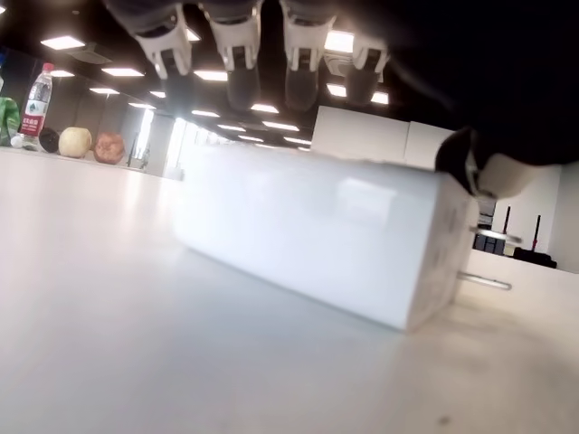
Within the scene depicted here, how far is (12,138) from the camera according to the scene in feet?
1.89

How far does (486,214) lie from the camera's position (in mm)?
4658

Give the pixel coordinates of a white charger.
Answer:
[317, 239]
